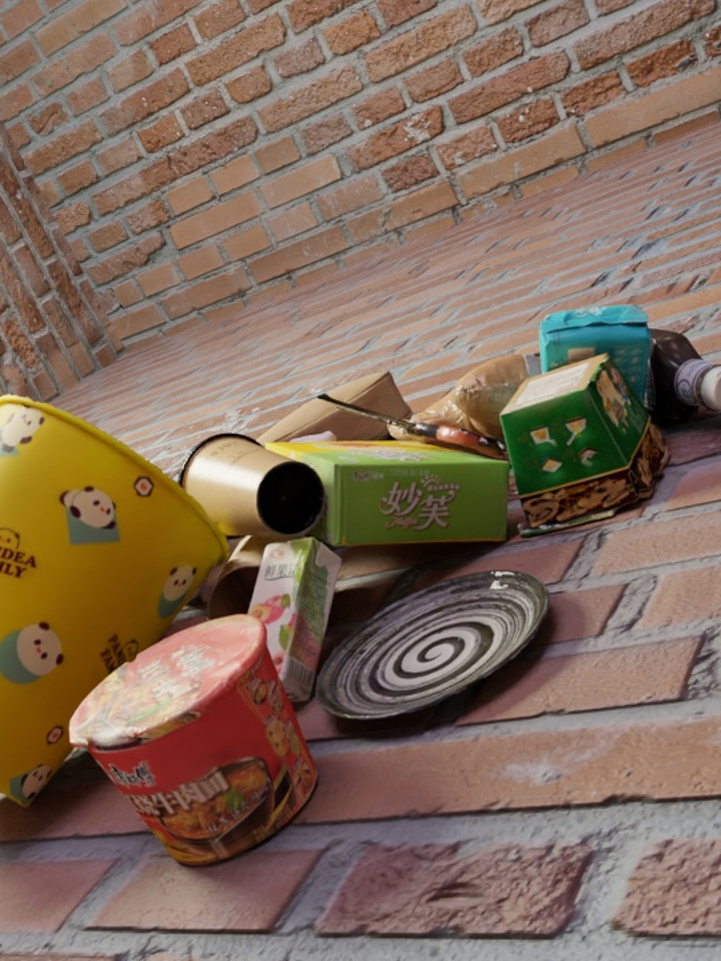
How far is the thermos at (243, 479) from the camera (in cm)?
100.9
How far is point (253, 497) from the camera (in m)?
1.171
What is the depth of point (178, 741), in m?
0.729
